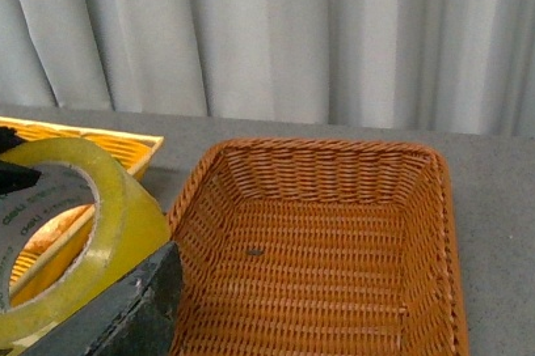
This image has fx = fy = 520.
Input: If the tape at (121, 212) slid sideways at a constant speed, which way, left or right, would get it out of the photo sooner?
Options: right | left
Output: left
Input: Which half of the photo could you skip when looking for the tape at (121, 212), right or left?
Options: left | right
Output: right
